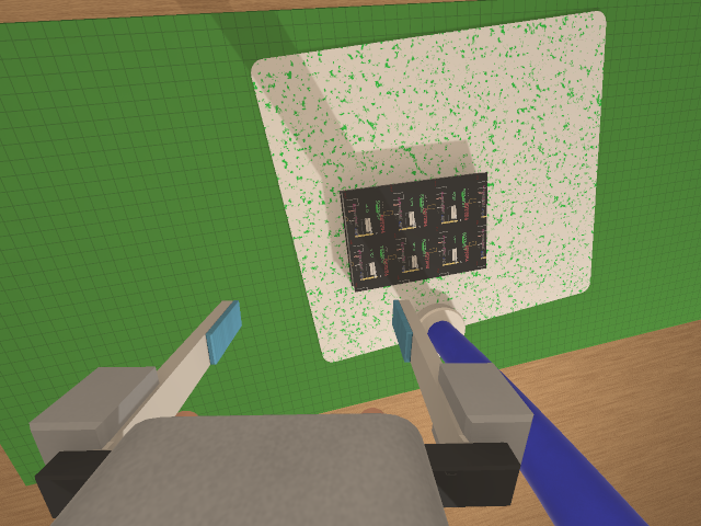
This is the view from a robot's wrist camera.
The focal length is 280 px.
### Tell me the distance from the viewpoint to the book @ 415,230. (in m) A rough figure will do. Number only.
0.40

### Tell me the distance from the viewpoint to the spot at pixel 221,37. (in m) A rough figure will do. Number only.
0.33

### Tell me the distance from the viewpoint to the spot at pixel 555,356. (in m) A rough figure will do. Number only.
1.71

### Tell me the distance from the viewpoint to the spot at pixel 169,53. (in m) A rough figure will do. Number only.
0.32

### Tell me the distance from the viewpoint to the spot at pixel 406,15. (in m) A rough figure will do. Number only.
0.36

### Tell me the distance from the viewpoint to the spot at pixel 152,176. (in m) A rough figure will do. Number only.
0.35

